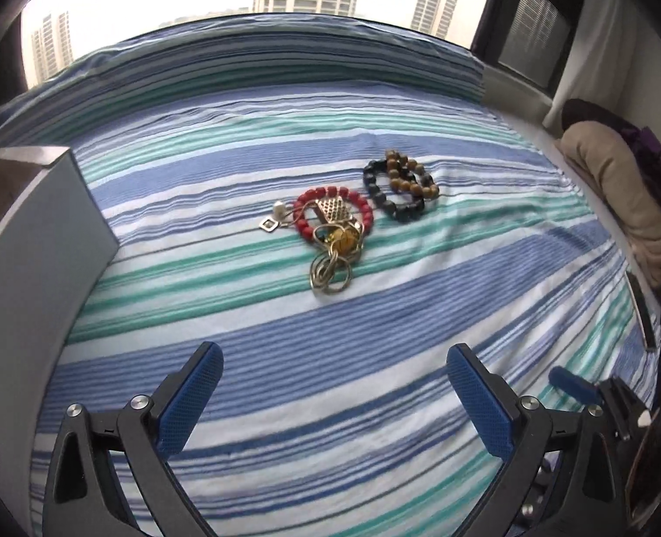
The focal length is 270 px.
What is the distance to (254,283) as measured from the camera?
174mm

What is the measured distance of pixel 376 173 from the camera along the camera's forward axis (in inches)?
10.10

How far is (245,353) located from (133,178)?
0.224 m

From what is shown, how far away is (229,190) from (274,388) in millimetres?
166

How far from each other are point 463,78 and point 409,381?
2.211 ft

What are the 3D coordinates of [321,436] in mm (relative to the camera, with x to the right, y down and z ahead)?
(-5, 91, 127)

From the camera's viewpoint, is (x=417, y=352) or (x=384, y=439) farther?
(x=417, y=352)

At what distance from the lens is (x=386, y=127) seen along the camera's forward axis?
32.5 cm

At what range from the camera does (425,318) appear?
176 millimetres

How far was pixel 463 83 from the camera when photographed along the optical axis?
18.92 inches

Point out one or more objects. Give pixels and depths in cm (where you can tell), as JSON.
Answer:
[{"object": "brown bead bracelet", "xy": [411, 176]}, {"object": "striped bedsheet", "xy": [379, 337], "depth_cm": 16.4}, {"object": "grey flat panel", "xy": [42, 259]}, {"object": "tan cushion", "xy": [619, 197]}, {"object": "red bead bracelet", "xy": [331, 213]}, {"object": "black bead bracelet", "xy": [389, 197]}]

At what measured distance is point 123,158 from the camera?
235 millimetres

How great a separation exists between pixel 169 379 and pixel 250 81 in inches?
18.43

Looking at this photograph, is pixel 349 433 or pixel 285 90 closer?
pixel 349 433

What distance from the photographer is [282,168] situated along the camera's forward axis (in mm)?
244

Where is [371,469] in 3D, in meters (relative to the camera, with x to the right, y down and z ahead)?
(0.022, 0.111, 0.118)

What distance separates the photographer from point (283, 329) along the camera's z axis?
6.28 inches

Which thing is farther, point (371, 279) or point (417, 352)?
point (371, 279)
